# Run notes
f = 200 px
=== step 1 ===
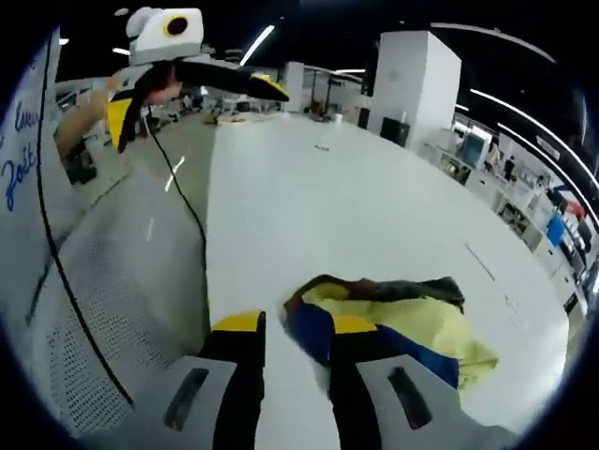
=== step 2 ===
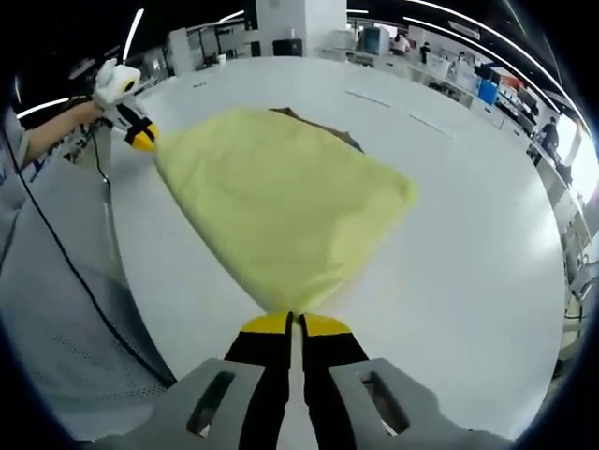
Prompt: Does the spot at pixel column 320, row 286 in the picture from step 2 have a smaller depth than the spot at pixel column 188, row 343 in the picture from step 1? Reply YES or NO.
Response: YES

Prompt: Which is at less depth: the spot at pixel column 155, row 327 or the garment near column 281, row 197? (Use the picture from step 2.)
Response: The spot at pixel column 155, row 327

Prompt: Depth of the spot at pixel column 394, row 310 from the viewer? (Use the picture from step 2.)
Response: 0.13 metres

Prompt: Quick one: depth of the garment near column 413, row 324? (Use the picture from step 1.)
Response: 0.15 metres

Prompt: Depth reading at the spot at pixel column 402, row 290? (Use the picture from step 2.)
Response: 0.14 metres

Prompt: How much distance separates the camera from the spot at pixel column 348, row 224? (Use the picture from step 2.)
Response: 0.17 metres

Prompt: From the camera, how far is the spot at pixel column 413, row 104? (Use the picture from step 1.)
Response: 1.99 metres

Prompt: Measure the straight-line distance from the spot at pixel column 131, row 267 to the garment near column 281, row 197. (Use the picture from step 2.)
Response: 0.18 metres

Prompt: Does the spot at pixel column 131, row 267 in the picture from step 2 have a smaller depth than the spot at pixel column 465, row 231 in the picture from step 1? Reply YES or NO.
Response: YES

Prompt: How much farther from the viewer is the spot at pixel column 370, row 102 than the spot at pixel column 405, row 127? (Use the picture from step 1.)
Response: 0.69 metres

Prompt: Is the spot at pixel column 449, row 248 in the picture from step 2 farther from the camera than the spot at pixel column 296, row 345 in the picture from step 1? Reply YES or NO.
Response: NO

